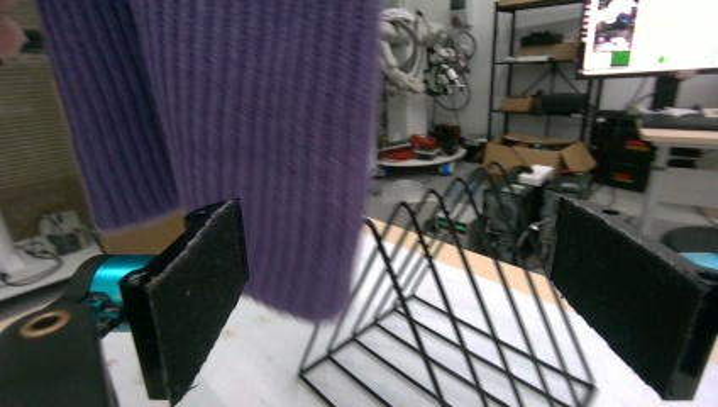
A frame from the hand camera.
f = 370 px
Tell me whether point x=386, y=144 is closer to the camera than point x=690, y=80.
nope
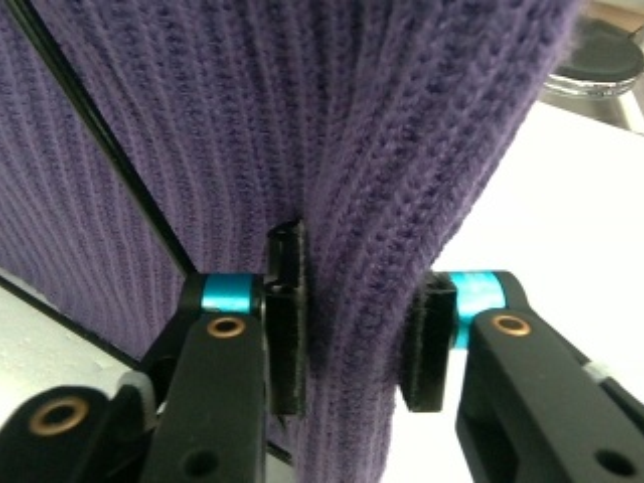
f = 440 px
Tell me whether point x=13, y=288 is closer to the camera than point x=453, y=318.
nope
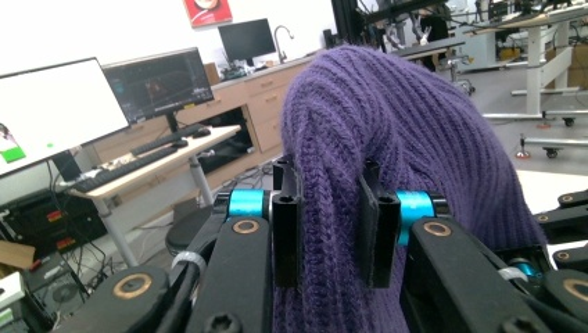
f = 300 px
Tell me whether point x=240, y=83 is closer to the camera than point x=110, y=185.
nope
